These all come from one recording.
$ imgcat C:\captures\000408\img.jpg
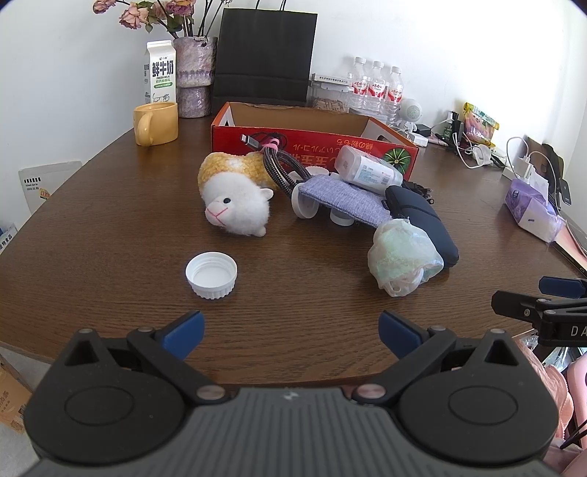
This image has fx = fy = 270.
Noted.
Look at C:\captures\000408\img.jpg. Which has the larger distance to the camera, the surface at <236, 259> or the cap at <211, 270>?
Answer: Farther: the surface at <236, 259>
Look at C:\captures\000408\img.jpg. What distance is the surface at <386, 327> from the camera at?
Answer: Roughly 0.123 m from the viewpoint.
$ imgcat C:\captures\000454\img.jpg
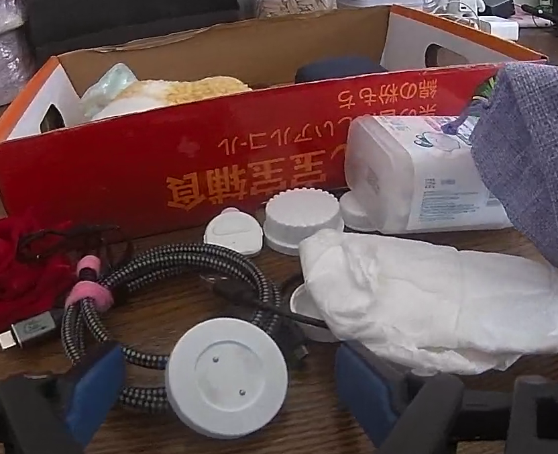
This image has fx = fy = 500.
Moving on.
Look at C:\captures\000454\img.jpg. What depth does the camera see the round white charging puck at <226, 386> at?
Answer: It's 0.154 m away.
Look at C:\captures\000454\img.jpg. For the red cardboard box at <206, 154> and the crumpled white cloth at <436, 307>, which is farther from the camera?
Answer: It's the red cardboard box.
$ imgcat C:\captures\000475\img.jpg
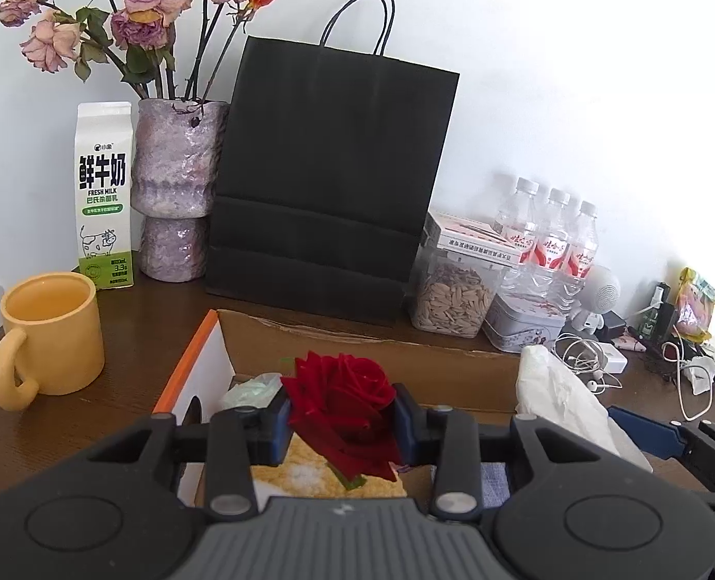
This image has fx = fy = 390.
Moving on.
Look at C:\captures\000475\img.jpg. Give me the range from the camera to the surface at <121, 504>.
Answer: About 0.050 m.
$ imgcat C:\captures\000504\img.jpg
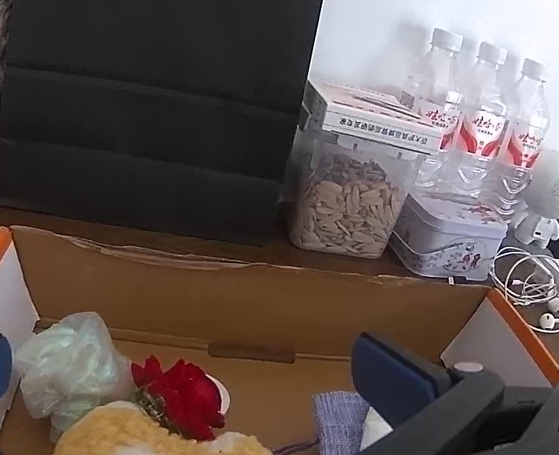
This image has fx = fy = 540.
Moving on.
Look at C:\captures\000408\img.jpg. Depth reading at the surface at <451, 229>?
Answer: Close to 0.342 m.
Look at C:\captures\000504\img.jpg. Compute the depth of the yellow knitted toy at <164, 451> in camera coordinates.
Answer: The depth is 0.191 m.
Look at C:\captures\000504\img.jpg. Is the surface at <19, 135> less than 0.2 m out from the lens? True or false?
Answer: false
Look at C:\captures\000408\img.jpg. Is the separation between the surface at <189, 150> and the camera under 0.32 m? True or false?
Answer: false
